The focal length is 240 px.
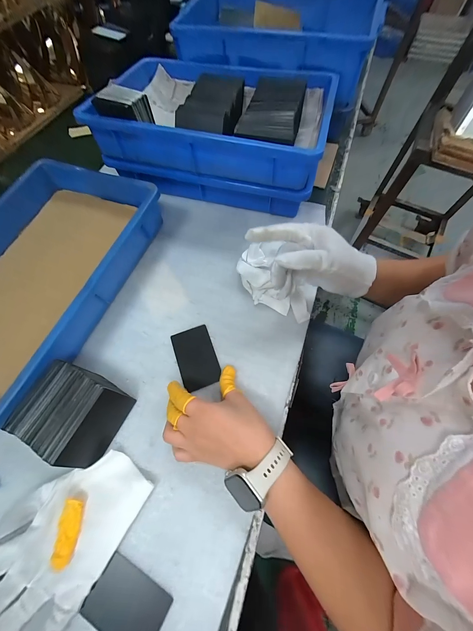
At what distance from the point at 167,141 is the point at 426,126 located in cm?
91.1

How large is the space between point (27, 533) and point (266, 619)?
1.237ft

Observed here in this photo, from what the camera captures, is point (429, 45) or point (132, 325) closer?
point (132, 325)

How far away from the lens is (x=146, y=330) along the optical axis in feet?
1.153

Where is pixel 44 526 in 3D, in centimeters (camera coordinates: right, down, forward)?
(-19.8, 21.7, 24.6)

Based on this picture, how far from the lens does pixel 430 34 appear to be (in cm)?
158.2

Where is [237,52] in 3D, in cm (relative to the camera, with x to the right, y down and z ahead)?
(0.2, -46.7, 42.4)

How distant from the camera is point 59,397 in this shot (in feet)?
0.869

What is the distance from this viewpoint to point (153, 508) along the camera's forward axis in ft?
0.856

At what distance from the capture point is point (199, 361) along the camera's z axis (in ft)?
1.076

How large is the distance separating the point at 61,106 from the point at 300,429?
0.888 metres

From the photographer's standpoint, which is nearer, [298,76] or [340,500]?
[340,500]

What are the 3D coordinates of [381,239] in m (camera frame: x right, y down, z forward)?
(0.715, -0.374, 1.173)

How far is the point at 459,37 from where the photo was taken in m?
1.613

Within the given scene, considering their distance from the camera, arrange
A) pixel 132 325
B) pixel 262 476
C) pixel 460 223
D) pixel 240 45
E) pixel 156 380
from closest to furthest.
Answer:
pixel 262 476 → pixel 156 380 → pixel 132 325 → pixel 240 45 → pixel 460 223

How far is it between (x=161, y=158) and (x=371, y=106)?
1.991 m

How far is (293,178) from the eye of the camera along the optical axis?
34.6 cm

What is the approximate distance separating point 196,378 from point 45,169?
435 millimetres

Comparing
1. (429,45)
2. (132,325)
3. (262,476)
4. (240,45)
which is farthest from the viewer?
(429,45)

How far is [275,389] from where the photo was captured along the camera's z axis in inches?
12.34

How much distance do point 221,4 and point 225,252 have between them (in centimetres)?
55.1

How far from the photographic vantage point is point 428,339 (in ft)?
0.664

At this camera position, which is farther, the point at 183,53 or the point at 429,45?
the point at 429,45
